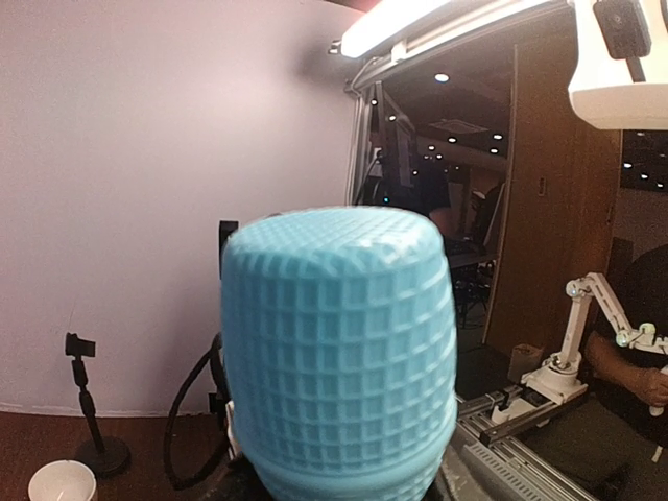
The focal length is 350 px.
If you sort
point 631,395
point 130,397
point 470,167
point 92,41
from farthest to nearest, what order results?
point 470,167 → point 631,395 → point 130,397 → point 92,41

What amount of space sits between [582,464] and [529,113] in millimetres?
2556

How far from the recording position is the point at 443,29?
39.7 cm

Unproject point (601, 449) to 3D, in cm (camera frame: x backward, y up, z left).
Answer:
(-61.4, -46.0, -63.3)

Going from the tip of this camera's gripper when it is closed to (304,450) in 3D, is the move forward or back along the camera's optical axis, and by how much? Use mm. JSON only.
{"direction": "back", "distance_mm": 39}

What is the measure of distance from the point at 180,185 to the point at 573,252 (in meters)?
2.497

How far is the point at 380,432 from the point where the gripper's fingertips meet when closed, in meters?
0.046

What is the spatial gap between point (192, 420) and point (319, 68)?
80.8 cm

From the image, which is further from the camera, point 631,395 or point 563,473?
point 631,395

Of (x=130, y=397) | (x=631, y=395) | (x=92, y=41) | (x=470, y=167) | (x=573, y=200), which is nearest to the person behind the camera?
(x=92, y=41)

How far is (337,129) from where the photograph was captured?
735 millimetres

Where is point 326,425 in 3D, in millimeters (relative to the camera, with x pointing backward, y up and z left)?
(-53, -27, 3)

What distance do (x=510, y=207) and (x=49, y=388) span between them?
3065mm

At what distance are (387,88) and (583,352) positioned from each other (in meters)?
0.908

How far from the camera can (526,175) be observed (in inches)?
98.04

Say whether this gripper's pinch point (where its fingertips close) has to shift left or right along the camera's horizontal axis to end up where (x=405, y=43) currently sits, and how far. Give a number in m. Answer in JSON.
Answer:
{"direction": "right", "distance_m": 0.098}

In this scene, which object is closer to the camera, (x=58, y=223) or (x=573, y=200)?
(x=58, y=223)

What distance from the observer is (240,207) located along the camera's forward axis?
694 mm

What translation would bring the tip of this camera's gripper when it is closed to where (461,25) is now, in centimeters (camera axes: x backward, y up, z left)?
(-27.1, 35.4, -15.1)

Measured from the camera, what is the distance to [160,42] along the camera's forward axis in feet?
1.812

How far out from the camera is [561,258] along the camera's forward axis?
2.265 metres

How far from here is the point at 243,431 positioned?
6.4 cm

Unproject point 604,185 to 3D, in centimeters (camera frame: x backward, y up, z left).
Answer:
(-209.2, 56.9, -196.1)

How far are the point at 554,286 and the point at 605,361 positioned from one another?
175.1 centimetres

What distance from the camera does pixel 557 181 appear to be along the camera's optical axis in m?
2.221

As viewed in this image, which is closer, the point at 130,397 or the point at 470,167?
the point at 130,397

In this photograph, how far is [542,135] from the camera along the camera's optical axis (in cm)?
227.2
